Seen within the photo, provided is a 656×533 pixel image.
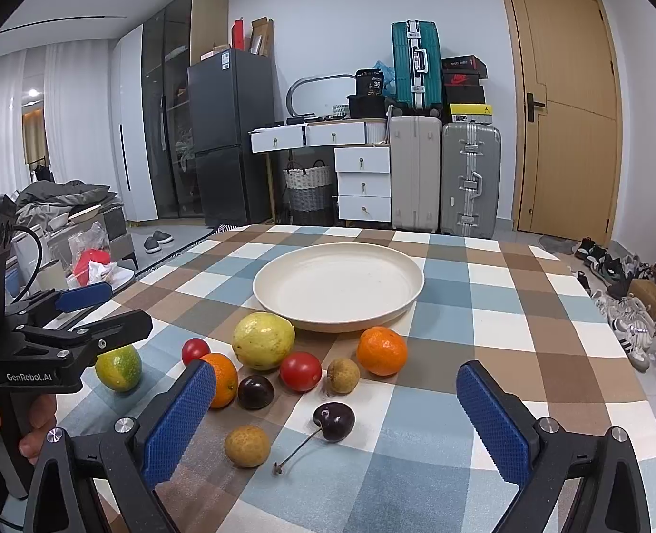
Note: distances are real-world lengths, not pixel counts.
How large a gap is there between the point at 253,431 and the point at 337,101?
224.9 centimetres

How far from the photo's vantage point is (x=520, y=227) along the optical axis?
1.860 meters

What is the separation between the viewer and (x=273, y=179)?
2.185m

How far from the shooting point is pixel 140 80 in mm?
2127

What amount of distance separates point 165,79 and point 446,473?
10.327ft

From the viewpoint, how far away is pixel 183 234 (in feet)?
7.635

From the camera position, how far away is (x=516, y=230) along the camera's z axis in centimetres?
187.0

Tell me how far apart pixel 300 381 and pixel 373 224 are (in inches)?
68.50

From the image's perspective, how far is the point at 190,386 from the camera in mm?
85

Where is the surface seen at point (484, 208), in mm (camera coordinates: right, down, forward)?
(887, -345, 1480)

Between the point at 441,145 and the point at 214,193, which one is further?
the point at 214,193

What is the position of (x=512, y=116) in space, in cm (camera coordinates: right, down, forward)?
(128.0, -108.2, 156.2)

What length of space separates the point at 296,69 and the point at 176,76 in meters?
1.135

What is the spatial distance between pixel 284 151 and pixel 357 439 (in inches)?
91.97

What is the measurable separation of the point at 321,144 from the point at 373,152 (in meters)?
0.331

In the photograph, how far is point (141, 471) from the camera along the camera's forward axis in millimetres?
50

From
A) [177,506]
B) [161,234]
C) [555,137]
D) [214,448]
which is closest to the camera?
[177,506]

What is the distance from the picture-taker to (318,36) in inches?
70.04

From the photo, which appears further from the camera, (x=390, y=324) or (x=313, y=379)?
(x=390, y=324)

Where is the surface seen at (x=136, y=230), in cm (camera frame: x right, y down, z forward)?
(-212.7, -42.3, 272.4)

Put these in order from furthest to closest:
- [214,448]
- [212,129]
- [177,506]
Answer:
[212,129], [214,448], [177,506]

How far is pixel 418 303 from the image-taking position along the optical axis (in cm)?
31.6

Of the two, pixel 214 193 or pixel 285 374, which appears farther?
pixel 214 193
